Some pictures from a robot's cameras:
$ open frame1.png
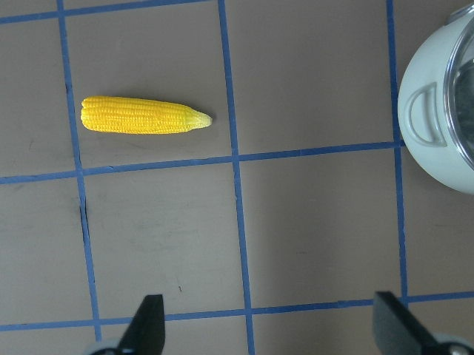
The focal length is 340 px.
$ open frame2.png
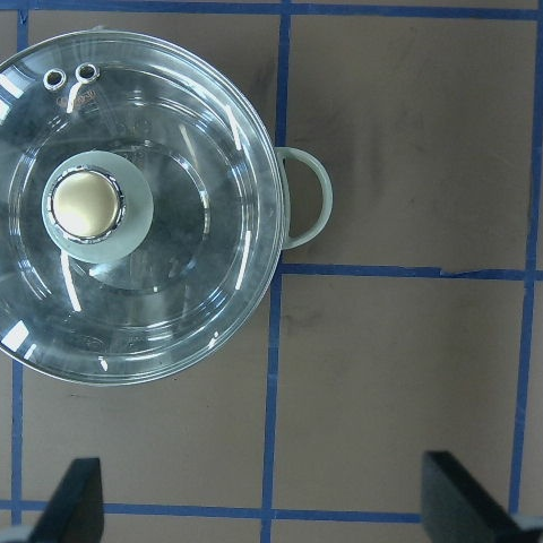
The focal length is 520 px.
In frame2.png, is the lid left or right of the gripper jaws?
left
